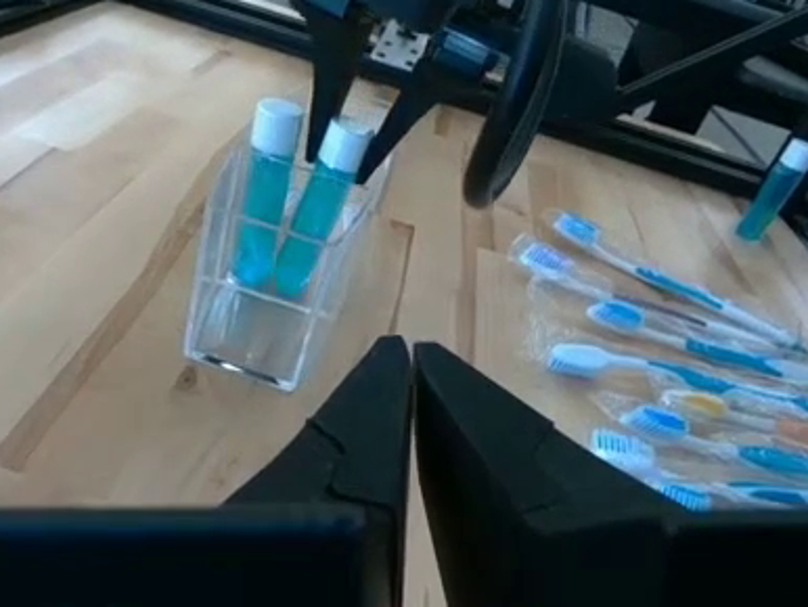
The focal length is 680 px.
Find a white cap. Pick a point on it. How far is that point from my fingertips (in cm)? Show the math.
Where the fingertips would meet: pixel (412, 366), depth ≈ 11.0 cm
White cap: pixel (275, 128), depth ≈ 35.2 cm
Forward = object depth − fingertip depth = 35.2 − 11.0 = 24.2 cm
Right of the fingertips ≈ -4.9 cm
Down from the fingertips ≈ -8.1 cm
Distance = √(forward² + right² + down²) = √(24.2² + (-4.9)² + (-8.1)²) = 26.0 cm
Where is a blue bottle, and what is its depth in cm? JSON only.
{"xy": [350, 137], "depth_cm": 33.8}
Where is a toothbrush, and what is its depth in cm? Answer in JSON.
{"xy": [582, 361], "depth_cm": 39.0}
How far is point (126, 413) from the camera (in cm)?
28.7
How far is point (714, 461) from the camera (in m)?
0.345
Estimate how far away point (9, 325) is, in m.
0.317
